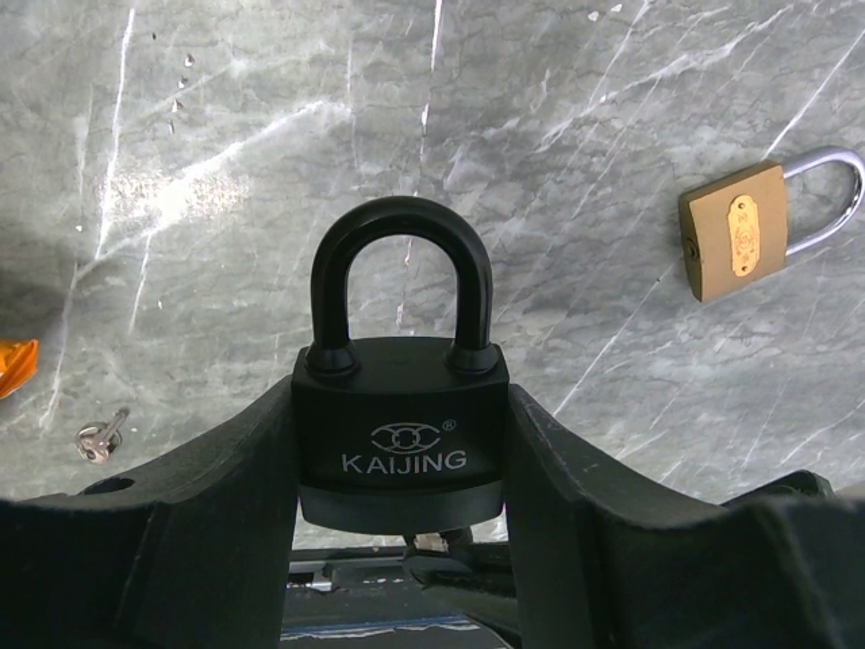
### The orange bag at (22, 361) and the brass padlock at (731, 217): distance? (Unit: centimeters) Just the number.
34

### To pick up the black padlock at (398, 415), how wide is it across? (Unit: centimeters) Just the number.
5

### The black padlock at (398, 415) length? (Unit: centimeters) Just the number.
8

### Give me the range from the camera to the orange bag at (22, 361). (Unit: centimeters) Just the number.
22

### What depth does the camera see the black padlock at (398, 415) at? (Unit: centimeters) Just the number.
13

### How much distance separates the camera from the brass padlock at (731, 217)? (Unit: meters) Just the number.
0.28

